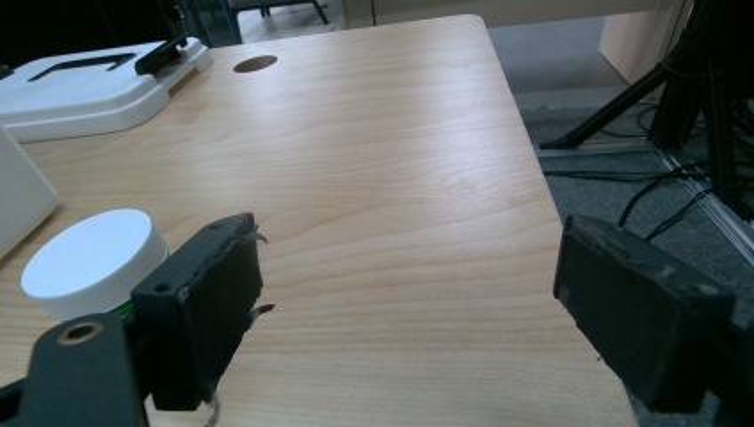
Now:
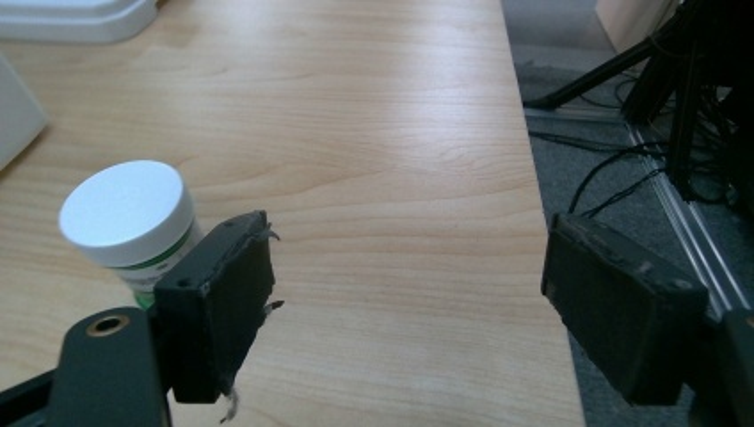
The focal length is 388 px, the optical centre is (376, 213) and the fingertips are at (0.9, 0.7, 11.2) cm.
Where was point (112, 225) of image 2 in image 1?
[81, 268]
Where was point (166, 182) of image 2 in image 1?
[136, 226]
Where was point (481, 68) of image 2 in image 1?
[477, 97]
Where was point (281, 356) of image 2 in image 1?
[271, 415]
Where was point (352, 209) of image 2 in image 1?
[350, 245]
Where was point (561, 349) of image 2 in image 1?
[606, 377]
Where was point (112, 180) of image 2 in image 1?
[88, 228]
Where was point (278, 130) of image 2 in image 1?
[275, 181]
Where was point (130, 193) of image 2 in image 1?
[101, 240]
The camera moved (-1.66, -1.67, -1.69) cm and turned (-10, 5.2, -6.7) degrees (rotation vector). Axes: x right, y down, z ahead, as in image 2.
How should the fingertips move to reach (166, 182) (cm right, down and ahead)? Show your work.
Same point in image 1: (136, 226)
Lens distortion: small
With the camera's turn undone = (136, 226) rotated by (10, -5.2, 6.7) degrees = (84, 124)
Parallax in x = 84 - 166 = -82 px
Pixels from centre = 84 - 376 = -292 px
Depth = (focal length · move right - pixels from centre · move ahead) / parallax = (388 · (-1.66) - (-292) · (-1.69)) / (-82) = (-644.08 - 493.48) / (-82) = -1137.56 / (-82) = 13.9 cm
Right of the camera = (x - centre x) · depth / focal length = (166 - 376) · 13.9 / 388 = -7.5 cm
Down from the camera = (y - centre y) · depth / focal length = (182 - 213) · 13.9 / 388 = -1.1 cm
From the fingertips = (right, down, depth) - fingertips = (-7.5, -1.1, 13.9) - (0.9, 0.7, 11.2) = (-8.4, -1.8, 2.7) cm
Between the fingers? no
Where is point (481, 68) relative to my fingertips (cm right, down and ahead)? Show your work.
Same point in image 1: (477, 97)
Lens distortion: small
With the camera's turn undone = (477, 97) rotated by (10, -5.2, 6.7) degrees = (463, 34)
Parallax in y = 34 - 68 = -34 px
Pixels from centre = 34 - 213 = -179 px
Depth = (focal length · move down - pixels from centre · move ahead) / parallax = (388 · (-1.67) - (-179) · (-1.69)) / (-34) = (-647.96 - 302.51) / (-34) = -950.47 / (-34) = 28.0 cm
Right of the camera = (x - centre x) · depth / focal length = (481 - 376) · 28.0 / 388 = 7.6 cm
Down from the camera = (y - centre y) · depth / focal length = (68 - 213) · 28.0 / 388 = -10.5 cm
From the fingertips = (right, down, depth) - fingertips = (7.6, -10.5, 28.0) - (0.9, 0.7, 11.2) = (6.7, -11.2, 16.8) cm
Between the fingers? no
